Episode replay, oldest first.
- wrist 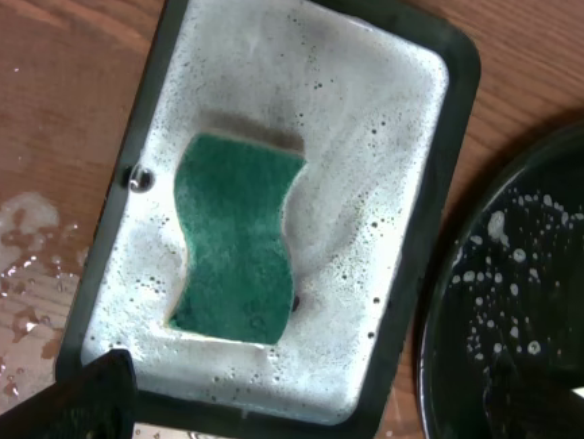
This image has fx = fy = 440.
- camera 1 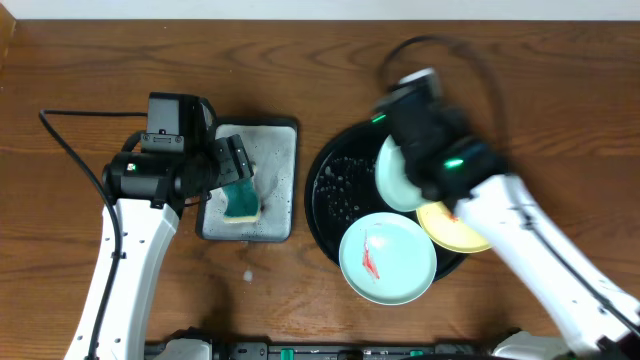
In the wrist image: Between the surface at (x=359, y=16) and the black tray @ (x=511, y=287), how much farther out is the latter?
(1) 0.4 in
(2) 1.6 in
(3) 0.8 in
(2) 1.6 in
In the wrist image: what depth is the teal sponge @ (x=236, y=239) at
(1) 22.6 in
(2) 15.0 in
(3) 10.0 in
(3) 10.0 in
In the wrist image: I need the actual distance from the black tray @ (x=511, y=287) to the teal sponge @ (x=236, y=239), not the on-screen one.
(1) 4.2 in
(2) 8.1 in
(2) 8.1 in
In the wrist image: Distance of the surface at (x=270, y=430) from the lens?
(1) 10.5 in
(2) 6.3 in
(1) 10.5 in
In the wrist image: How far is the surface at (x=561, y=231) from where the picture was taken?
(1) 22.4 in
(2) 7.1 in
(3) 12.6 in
(3) 12.6 in
